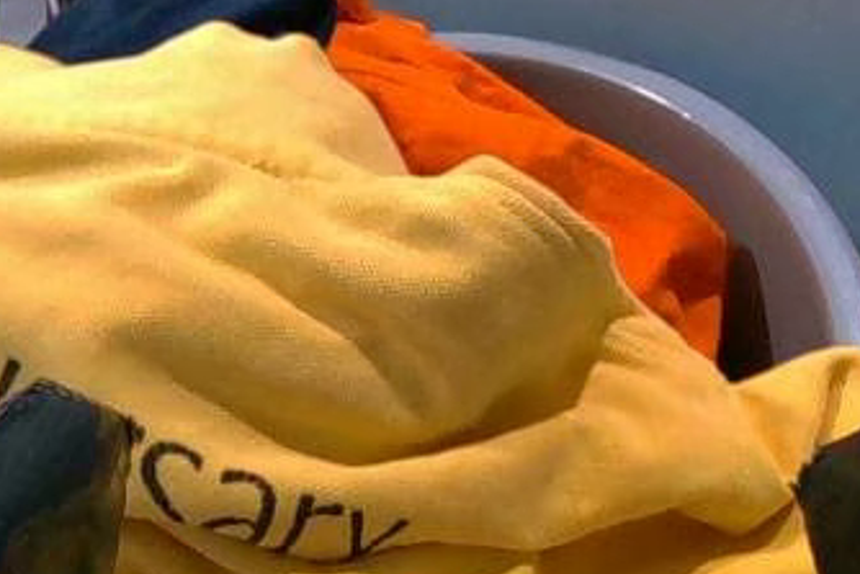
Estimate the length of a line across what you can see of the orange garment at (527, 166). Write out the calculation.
Physical size ~ 15.3 cm
Edge pixels: (336, 37), (722, 297)
Apparent size = sqrt((722 - 336)**2 + (297 - 37)**2) = 465 px
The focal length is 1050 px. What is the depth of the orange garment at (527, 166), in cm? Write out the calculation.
Depth = focal length * physical size / apparent size = 1050 * 15.3 / 465 = 34.5 cm
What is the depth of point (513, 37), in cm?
40.4
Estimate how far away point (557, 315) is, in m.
0.232
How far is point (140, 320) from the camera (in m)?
0.210
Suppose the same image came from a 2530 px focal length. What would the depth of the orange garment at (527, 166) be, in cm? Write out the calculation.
Depth = focal length * physical size / apparent size = 2530 * 15.3 / 465 = 83.2 cm
